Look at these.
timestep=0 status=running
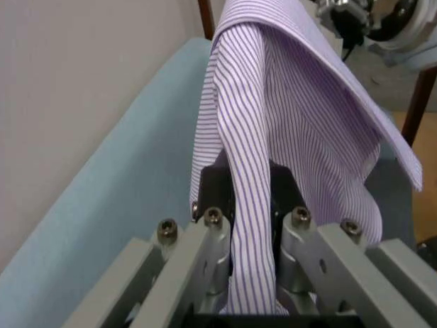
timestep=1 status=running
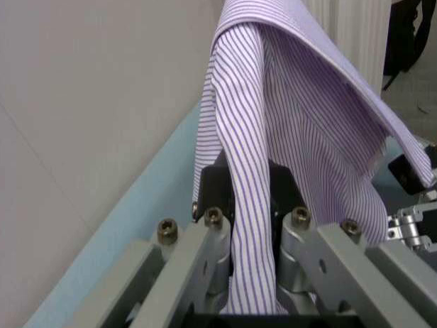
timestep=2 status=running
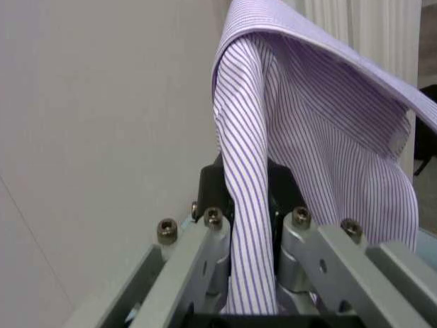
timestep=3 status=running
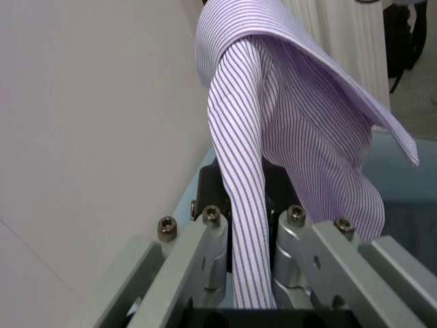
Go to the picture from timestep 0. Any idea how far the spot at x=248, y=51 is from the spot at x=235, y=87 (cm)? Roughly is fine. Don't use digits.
two centimetres

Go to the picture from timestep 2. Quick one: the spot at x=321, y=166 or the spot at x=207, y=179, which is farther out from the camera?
the spot at x=321, y=166

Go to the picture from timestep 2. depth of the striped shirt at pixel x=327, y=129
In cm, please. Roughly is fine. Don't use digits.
seventeen centimetres

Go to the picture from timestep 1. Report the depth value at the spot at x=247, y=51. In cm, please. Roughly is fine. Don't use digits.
thirteen centimetres

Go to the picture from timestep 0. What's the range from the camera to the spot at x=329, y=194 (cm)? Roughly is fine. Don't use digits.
eighteen centimetres

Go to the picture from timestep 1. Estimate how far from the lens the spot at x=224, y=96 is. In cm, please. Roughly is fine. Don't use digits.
twelve centimetres

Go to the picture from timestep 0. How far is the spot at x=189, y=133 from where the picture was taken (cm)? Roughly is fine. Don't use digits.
seventy-seven centimetres

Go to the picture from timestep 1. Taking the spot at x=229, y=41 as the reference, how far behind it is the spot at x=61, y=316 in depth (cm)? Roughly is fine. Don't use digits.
thirty-two centimetres

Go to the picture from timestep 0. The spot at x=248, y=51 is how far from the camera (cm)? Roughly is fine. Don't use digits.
thirteen centimetres

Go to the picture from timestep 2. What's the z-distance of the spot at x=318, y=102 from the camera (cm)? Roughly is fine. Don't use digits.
seventeen centimetres

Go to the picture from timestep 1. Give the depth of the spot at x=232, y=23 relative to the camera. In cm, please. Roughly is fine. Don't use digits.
fourteen centimetres

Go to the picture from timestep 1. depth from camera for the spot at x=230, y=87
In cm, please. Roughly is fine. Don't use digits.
twelve centimetres

